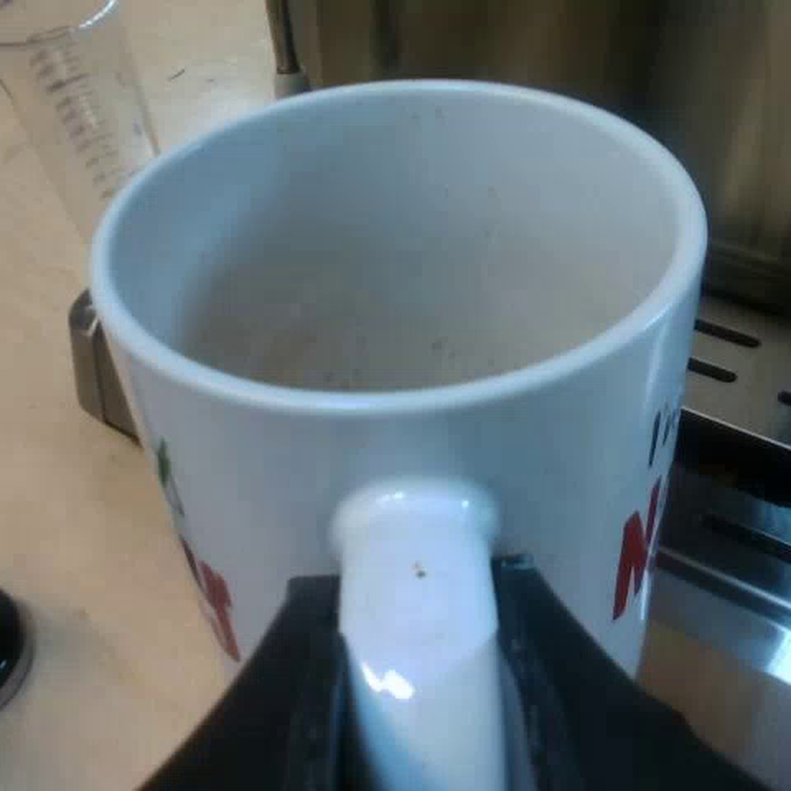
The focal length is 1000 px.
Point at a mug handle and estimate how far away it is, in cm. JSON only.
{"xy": [412, 536], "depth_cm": 10.6}
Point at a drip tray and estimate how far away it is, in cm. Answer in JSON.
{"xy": [788, 561], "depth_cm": 23.7}
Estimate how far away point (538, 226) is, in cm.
16.9
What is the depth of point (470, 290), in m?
0.18
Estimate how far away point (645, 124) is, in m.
0.30
